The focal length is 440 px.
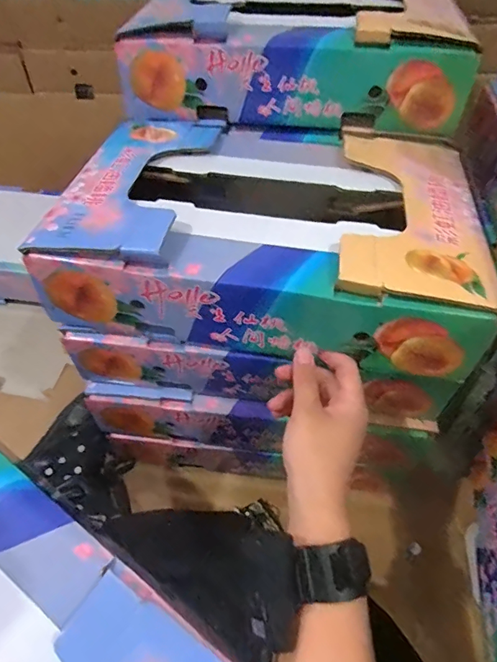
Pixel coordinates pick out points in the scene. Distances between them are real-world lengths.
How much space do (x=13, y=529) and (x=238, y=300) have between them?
0.799ft

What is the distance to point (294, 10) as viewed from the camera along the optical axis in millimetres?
539

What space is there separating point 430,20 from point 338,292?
0.37m

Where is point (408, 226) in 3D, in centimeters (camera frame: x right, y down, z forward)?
(14.2, -9.3, 39.2)

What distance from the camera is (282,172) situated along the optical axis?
456 millimetres

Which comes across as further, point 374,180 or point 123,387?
point 123,387

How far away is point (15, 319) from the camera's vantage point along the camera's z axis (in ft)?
2.79

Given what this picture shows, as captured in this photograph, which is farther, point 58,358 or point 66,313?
point 58,358

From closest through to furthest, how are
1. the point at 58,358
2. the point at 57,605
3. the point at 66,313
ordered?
the point at 57,605 → the point at 66,313 → the point at 58,358

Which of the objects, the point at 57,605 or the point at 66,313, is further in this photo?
the point at 66,313

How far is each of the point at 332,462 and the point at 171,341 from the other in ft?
0.61

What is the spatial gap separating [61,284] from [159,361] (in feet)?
0.41

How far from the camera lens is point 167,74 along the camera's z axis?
0.51 m

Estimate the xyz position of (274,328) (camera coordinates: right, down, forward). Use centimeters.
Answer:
(2.2, -0.3, 39.1)

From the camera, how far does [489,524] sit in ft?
1.83

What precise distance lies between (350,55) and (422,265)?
26.6cm

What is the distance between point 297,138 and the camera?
535 mm

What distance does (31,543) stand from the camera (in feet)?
1.08

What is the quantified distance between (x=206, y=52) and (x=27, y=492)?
47.5 centimetres

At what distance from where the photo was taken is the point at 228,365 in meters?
0.45

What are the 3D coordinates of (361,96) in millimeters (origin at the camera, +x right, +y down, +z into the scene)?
(129, -267, 494)

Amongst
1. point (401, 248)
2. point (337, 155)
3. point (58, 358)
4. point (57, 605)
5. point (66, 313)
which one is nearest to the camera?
point (57, 605)

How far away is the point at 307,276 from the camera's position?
1.190 feet
